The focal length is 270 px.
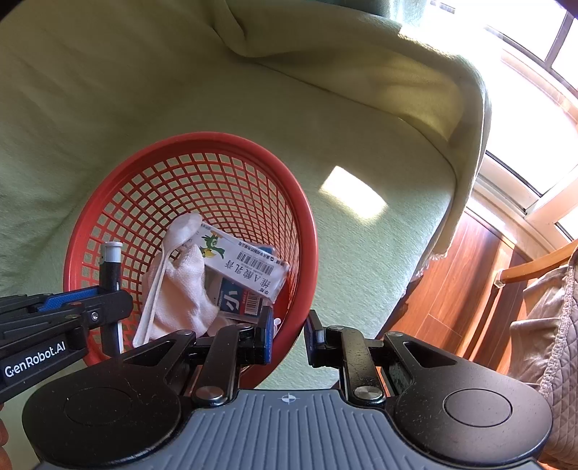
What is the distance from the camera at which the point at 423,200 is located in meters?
0.363

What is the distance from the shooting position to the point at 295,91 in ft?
1.430

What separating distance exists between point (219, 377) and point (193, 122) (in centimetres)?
46.9

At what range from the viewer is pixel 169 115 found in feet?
1.422

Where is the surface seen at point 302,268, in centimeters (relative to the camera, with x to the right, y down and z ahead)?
(0.8, 0.7, 13.0)

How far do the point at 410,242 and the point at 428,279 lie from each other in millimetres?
452

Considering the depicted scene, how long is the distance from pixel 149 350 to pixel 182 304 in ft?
0.386

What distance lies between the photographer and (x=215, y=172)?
0.182m

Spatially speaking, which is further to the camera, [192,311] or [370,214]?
[370,214]

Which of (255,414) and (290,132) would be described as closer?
(255,414)

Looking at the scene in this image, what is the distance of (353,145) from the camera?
38.8 centimetres

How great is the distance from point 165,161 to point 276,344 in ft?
0.476

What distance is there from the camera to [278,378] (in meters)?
0.302

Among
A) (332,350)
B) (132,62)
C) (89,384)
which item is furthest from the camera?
(132,62)

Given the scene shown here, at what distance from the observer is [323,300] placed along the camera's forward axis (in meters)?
0.325

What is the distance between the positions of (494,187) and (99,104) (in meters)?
1.146

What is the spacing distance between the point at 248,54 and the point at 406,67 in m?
0.332

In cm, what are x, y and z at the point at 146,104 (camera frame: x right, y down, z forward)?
(-26.6, -28.5, 41.3)

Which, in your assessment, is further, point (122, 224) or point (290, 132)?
point (290, 132)

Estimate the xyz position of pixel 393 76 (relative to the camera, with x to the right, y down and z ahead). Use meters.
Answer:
(0.171, -0.280, 0.338)

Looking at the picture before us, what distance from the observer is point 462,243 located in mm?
732

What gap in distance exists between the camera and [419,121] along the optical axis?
382 mm

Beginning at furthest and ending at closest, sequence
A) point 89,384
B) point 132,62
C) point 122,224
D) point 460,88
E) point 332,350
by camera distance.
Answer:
point 132,62 > point 460,88 > point 122,224 > point 332,350 > point 89,384
